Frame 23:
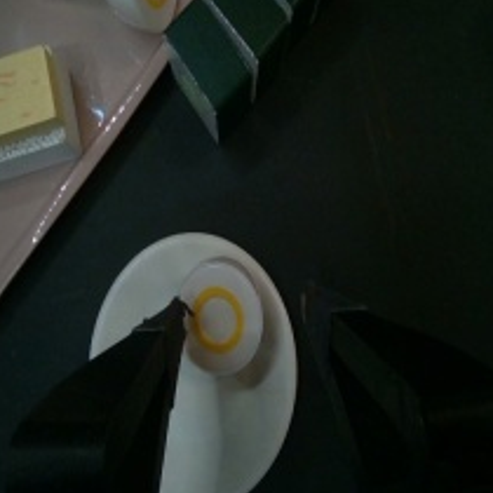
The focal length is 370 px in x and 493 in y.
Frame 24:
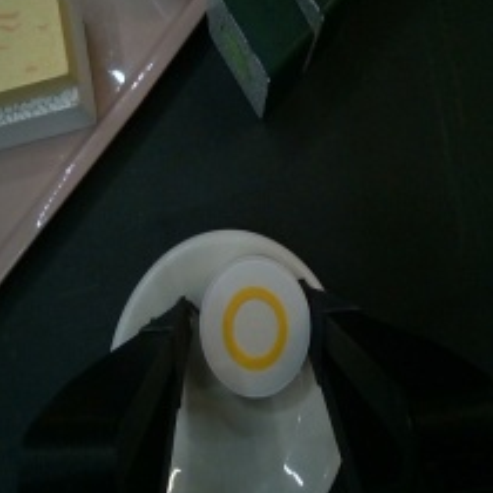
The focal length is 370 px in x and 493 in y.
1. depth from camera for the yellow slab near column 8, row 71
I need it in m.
0.115
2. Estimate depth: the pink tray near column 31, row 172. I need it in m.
0.143
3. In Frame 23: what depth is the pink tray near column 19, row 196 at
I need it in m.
0.170
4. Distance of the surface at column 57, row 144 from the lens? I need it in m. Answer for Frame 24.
0.143
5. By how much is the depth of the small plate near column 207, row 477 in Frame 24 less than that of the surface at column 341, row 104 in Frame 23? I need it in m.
0.044
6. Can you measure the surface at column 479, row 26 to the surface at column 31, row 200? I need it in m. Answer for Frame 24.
0.187
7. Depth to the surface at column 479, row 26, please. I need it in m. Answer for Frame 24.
0.150
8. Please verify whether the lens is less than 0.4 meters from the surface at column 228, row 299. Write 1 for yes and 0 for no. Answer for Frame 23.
1
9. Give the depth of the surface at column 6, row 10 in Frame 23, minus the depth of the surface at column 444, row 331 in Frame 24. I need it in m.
0.027
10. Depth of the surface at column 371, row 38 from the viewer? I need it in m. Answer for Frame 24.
0.149
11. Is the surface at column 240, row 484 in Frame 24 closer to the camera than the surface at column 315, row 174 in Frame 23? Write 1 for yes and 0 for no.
1
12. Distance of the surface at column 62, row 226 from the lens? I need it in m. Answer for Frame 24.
0.145
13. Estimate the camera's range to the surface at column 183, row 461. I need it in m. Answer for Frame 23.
0.158
